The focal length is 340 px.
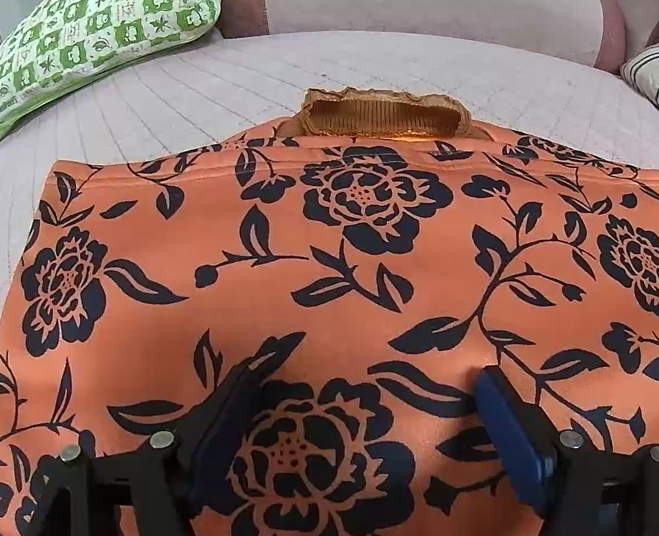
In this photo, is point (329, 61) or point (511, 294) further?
point (329, 61)

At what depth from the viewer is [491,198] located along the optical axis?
0.169m

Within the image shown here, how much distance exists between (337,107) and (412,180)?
0.287 ft

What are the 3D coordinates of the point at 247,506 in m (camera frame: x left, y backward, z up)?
(0.028, -0.089, -0.075)

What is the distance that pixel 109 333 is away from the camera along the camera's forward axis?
0.132m

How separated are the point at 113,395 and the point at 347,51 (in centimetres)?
43.2

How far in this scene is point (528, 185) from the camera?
6.95 inches

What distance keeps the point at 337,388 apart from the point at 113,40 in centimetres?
54.5

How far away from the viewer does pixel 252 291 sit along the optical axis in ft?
0.466

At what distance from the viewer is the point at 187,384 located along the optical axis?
0.386 ft

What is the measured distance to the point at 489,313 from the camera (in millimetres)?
128

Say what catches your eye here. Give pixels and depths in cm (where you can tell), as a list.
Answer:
- pale quilted round cushion (153, 86): 35.2 cm
- green-and-white checked pillow (98, 30)

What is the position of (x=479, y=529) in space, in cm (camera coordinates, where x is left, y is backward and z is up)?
(-4.4, -7.6, -8.1)

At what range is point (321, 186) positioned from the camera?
178 mm

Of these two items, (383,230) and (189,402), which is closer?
(189,402)

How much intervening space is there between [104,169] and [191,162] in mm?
72

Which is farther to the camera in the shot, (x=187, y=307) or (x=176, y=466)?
(x=187, y=307)

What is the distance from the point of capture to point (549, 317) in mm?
123
